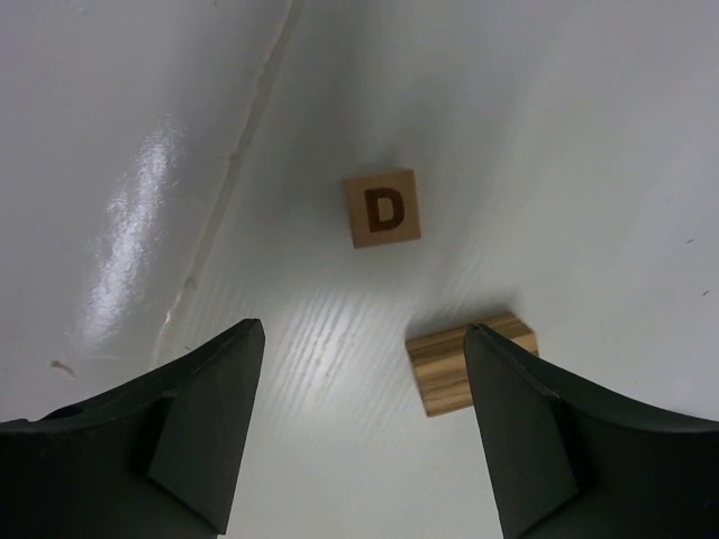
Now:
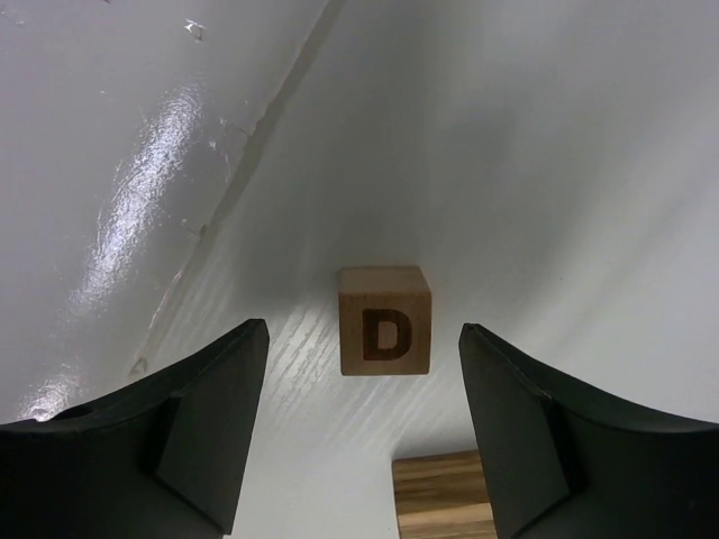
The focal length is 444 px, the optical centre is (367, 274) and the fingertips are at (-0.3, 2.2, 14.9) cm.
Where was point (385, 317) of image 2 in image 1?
[382, 194]
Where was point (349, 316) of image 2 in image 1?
[355, 197]
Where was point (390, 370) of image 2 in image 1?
[391, 238]
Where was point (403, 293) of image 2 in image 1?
[393, 173]
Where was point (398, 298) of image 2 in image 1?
[389, 177]
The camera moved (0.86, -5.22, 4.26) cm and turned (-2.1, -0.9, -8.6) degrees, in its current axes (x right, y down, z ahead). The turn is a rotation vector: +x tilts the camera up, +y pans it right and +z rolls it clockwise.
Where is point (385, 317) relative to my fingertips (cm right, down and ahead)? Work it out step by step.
Same point in image 1: (382, 194)
Lens distortion: small
With the camera's turn undone = (382, 194) rotated by (2.1, 0.9, 8.6) degrees = (402, 181)
Parallax in y = 181 − 317 = -136 px
Pixels from centre = 181 − 274 = -93 px
Depth = (focal length × move down − pixels from centre × move ahead) / parallax = (444 × (-5.22) − (-93) × 4.26) / (-136) = (-2317.68 − (-396.18)) / (-136) = -1921.5 / (-136) = 14.1 cm
Right of the camera = (x − centre x) × depth / focal length = (385 − 367) × 14.1 / 444 = 0.6 cm
Down from the camera = (y − centre y) × depth / focal length = (317 − 274) × 14.1 / 444 = 1.4 cm
Offset = (right, down, depth) − fingertips = (0.6, 1.4, 14.1) − (-0.3, 2.2, 14.9) = (0.9, -0.8, -0.8) cm
Between the fingers? maybe
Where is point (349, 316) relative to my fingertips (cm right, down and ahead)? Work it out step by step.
Same point in image 1: (355, 197)
Lens distortion: small
With the camera's turn undone = (355, 197) rotated by (2.1, 0.9, 8.6) degrees = (375, 180)
Parallax in y = 180 − 316 = -136 px
Pixels from centre = 180 − 274 = -94 px
Depth = (focal length × move down − pixels from centre × move ahead) / parallax = (444 × (-5.22) − (-94) × 4.26) / (-136) = (-2317.68 − (-400.44)) / (-136) = -1917.24 / (-136) = 14.1 cm
Right of the camera = (x − centre x) × depth / focal length = (349 − 367) × 14.1 / 444 = -0.6 cm
Down from the camera = (y − centre y) × depth / focal length = (316 − 274) × 14.1 / 444 = 1.3 cm
Offset = (right, down, depth) − fingertips = (-0.6, 1.3, 14.1) − (-0.3, 2.2, 14.9) = (-0.3, -0.9, -0.8) cm
Between the fingers? maybe
